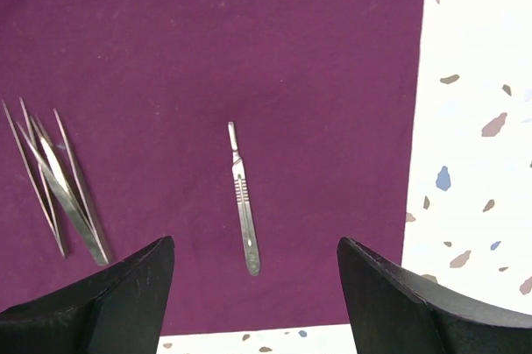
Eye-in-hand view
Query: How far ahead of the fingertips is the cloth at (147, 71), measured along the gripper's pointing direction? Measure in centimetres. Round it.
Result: about 15 centimetres
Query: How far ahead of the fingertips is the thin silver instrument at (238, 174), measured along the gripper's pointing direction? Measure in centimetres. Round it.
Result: about 11 centimetres
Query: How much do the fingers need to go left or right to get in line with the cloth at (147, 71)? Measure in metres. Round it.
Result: left: 0.08 metres
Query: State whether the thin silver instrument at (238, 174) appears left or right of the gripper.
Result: left
